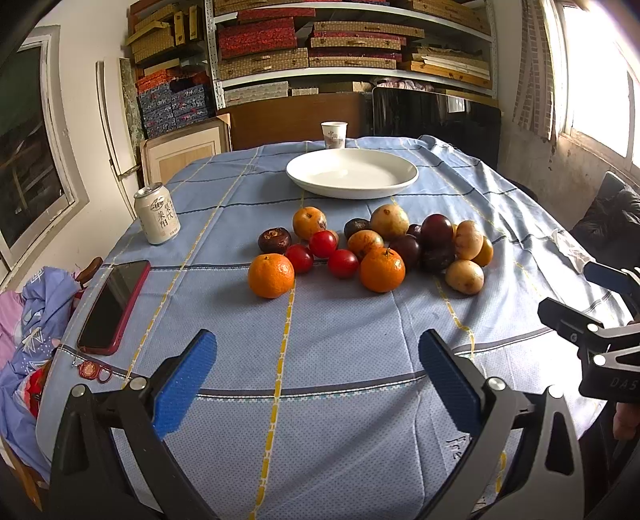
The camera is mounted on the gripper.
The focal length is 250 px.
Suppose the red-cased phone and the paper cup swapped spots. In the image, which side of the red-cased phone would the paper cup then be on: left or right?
left

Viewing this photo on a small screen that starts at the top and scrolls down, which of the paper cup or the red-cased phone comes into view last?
the red-cased phone

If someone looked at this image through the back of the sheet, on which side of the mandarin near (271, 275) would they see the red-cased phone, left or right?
right

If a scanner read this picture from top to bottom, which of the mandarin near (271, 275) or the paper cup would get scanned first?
the paper cup

